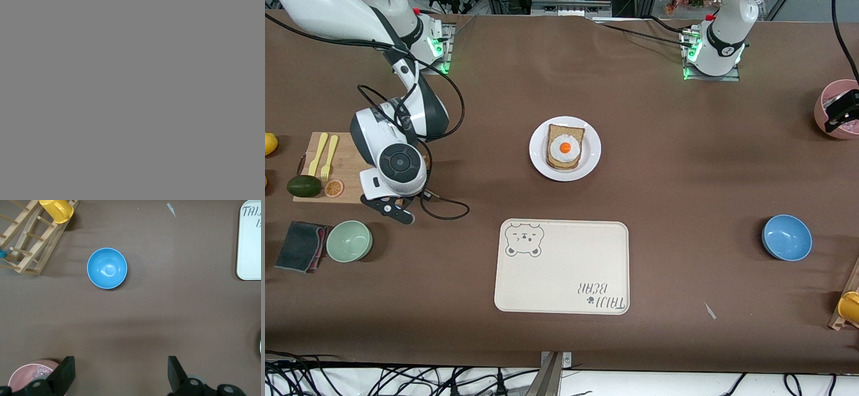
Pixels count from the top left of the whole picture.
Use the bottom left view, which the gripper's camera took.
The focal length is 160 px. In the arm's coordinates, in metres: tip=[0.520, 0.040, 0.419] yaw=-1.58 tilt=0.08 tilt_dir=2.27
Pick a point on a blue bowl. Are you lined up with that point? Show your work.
Blue bowl: at (107, 268)
Going straight down, the gripper lands at: (135, 301)
Gap right in the picture: about -0.097 m
Gap up in the picture: about 0.119 m
Picture right, in the arm's axes = (cos(yaw), sin(yaw)) = (cos(-1.58), sin(-1.58)) = (-0.009, -1.000)
Picture up, in the arm's axes = (-sin(yaw), cos(yaw)) = (1.000, -0.009)
Move = gap right * picture right + gap up * picture up = -0.097 * (-0.009, -1.000) + 0.119 * (1.000, -0.009) = (0.120, 0.096) m
Target = tip + move = (0.520, 0.040) + (0.120, 0.096) = (0.640, 0.136) m
Length of the move = sqrt(0.120^2 + 0.096^2) = 0.154 m
Lined up (within 0.02 m)? 0.154 >= 0.02, so no
